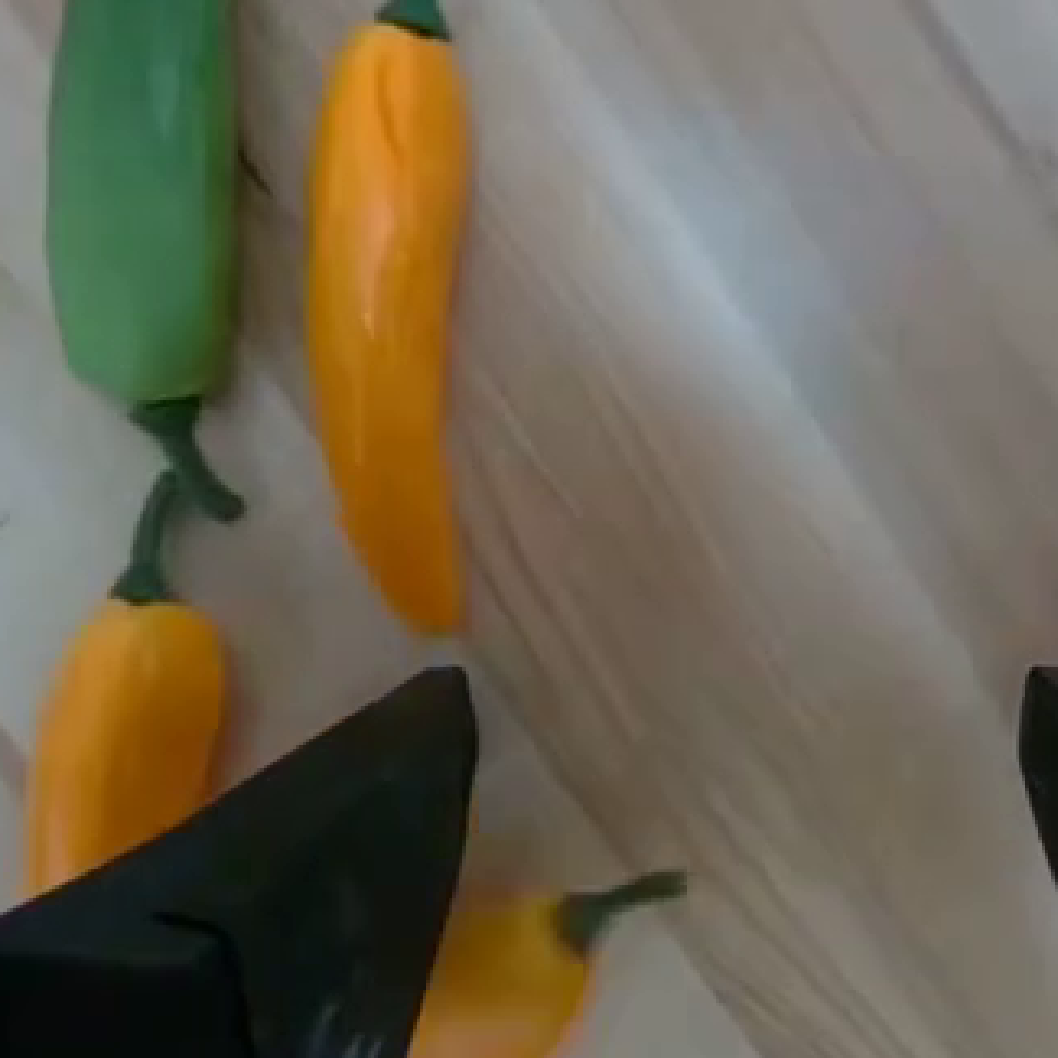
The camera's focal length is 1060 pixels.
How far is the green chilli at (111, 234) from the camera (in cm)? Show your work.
Physical span ~ 1.6 cm
Endpoints: (46, 236), (232, 233)
Apparent span = sqrt((232 - 46)**2 + (236 - 233)**2) = 186 px
Distance from the camera = focal length * physical span / apparent span = 1060 * 1.6 / 186 = 9.1 cm
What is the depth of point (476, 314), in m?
0.107
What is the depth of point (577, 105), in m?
0.106
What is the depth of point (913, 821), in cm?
11.4
